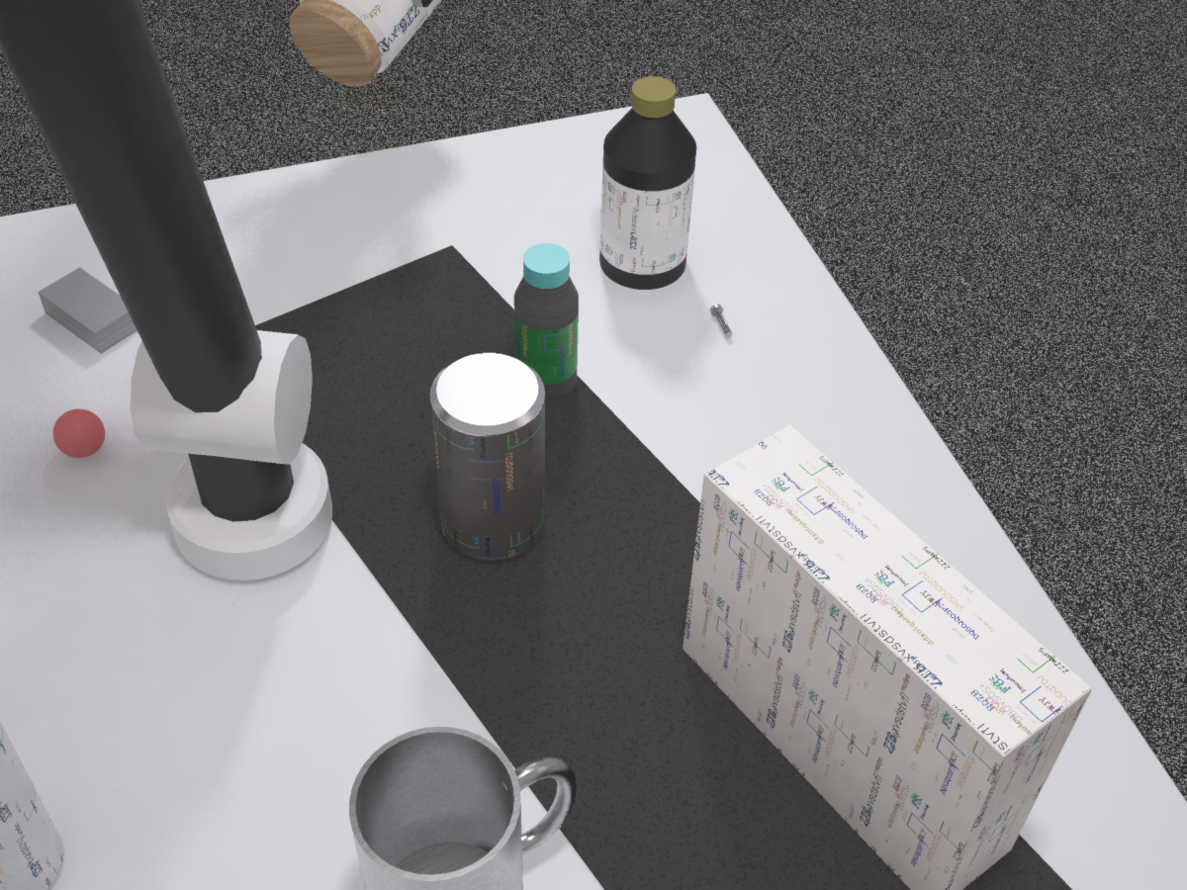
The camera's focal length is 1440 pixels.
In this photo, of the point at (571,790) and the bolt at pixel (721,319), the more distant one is the bolt at pixel (721,319).
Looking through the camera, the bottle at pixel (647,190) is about 1007mm away.
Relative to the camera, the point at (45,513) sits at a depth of 915mm.
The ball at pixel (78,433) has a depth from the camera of 925mm.
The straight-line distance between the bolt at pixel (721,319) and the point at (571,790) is 431mm.
